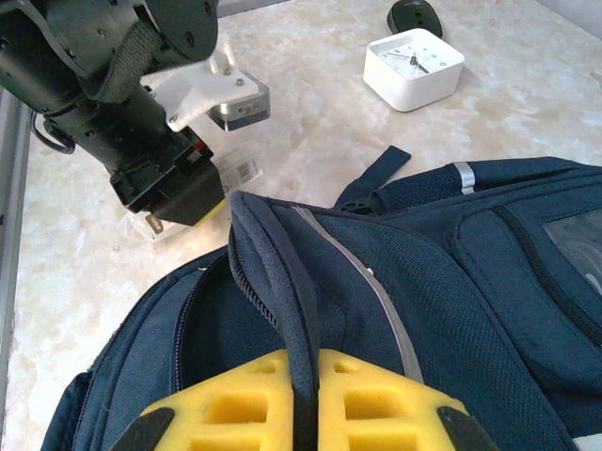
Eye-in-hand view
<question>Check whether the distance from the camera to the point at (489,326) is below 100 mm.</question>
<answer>nope</answer>
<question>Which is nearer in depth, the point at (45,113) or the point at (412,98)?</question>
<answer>the point at (45,113)</answer>
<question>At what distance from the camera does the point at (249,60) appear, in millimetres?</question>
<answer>494 mm</answer>
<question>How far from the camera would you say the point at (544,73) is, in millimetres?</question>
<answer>435 mm</answer>
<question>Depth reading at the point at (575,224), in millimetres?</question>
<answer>244 mm</answer>
